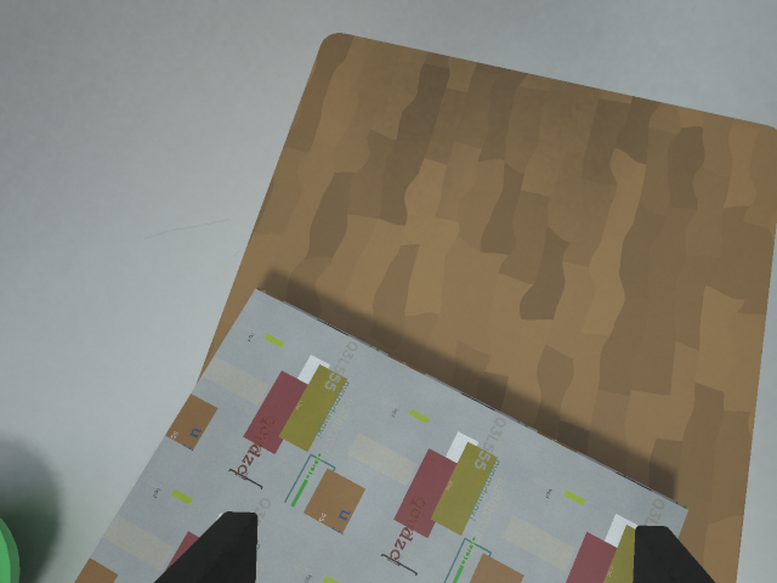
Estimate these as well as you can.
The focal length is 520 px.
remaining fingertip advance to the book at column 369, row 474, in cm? Around 13.2 cm to go.
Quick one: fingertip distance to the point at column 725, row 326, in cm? My estimate: 21.2 cm.
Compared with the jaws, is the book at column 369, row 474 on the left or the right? Left, no doubt.
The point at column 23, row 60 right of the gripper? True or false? false
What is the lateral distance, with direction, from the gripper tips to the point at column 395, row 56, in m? About 0.032 m to the left.
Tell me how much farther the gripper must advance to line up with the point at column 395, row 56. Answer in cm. The point at column 395, row 56 is 20.3 cm ahead.
